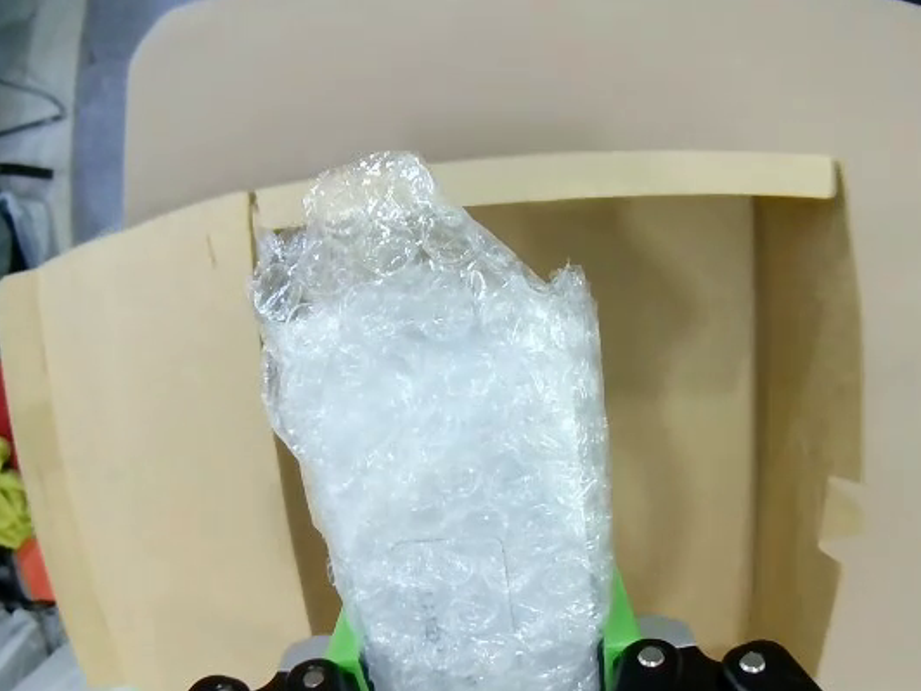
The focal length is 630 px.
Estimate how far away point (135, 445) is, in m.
0.219
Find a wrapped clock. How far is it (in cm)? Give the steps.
Position in the image: (442, 487)
Edges: (307, 496), (608, 456)
Size in pixels = √((608 − 307)² + (496 − 456)²) = 304 px
True size ≈ 5.3 cm
Distance = focal length × true size ÷ size in pixels = 630 × 5.3 ÷ 304 = 11.0 cm
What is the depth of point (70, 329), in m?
0.237
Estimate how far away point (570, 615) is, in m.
0.109
